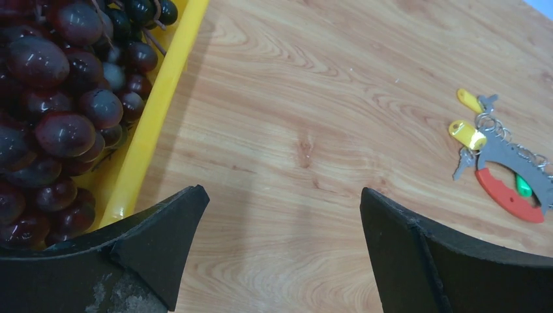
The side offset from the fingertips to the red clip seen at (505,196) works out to 281 mm right.
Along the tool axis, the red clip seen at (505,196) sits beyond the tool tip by 103 mm.
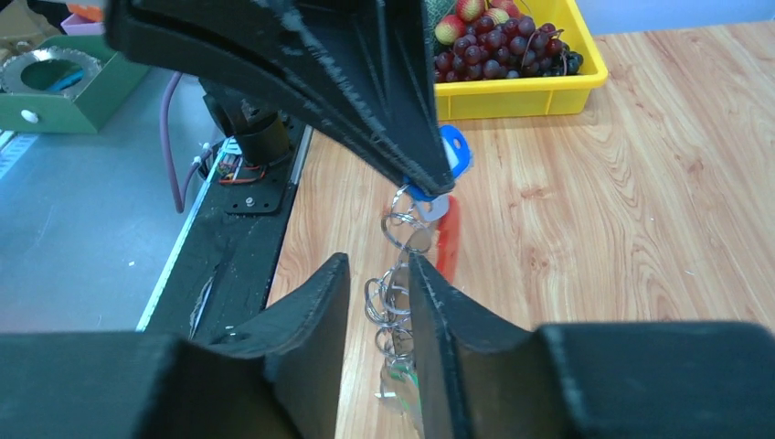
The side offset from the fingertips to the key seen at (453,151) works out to 37 mm right.
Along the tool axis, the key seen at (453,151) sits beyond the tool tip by 53 mm.
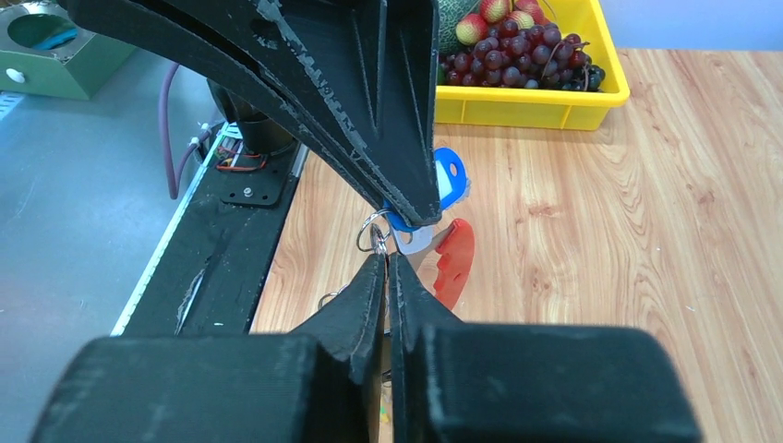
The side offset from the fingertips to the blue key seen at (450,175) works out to 31 mm right.
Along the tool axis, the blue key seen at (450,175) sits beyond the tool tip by 34 mm.
